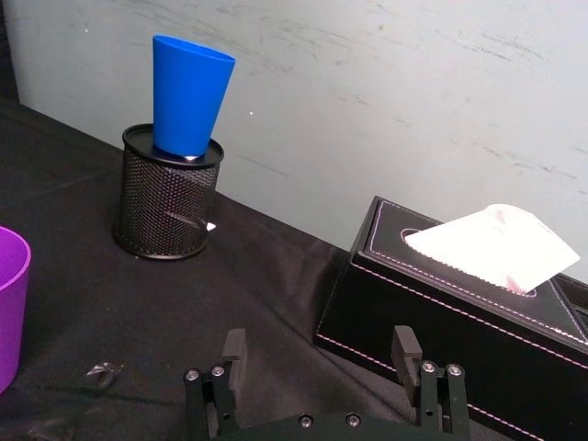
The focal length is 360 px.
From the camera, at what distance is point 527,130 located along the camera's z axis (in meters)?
0.55

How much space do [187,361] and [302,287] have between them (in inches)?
5.41

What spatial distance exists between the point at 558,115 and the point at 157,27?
711 millimetres

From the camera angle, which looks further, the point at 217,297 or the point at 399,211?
the point at 399,211

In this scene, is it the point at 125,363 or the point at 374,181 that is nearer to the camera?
the point at 125,363

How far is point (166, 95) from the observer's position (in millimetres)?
269

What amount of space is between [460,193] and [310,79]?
0.33 meters

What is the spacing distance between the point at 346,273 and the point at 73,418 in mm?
185

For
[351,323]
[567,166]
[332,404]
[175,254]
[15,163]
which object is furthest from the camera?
[567,166]

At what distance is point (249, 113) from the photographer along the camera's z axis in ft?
2.29

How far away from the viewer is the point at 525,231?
0.897 ft

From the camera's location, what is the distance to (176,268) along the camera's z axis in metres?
0.32

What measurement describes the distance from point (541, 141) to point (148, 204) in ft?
1.87

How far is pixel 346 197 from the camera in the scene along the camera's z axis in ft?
2.28

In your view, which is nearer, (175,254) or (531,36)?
(175,254)

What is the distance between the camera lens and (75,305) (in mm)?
257

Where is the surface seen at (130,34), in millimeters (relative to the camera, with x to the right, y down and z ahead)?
(-329, -376, 722)

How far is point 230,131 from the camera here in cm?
72.7

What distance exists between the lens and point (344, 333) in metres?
0.28

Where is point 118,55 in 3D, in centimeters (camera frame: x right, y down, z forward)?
(-36.5, -34.6, 75.0)

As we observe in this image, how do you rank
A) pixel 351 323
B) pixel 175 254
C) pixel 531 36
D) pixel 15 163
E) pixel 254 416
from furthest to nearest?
pixel 531 36 → pixel 15 163 → pixel 175 254 → pixel 351 323 → pixel 254 416

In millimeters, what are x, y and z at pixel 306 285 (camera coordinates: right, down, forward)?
(13, 63, 355)

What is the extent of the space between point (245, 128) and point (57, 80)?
489 mm
